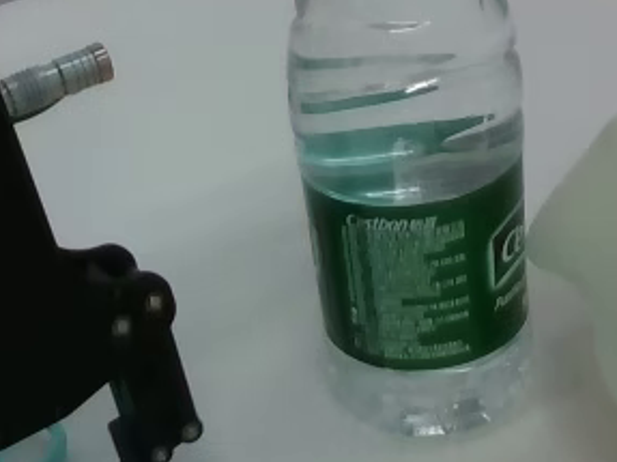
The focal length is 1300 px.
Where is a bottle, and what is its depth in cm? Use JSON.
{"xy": [413, 136], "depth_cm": 32.2}
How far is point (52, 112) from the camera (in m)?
0.611
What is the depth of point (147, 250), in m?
0.492
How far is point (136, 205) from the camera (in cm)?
52.4
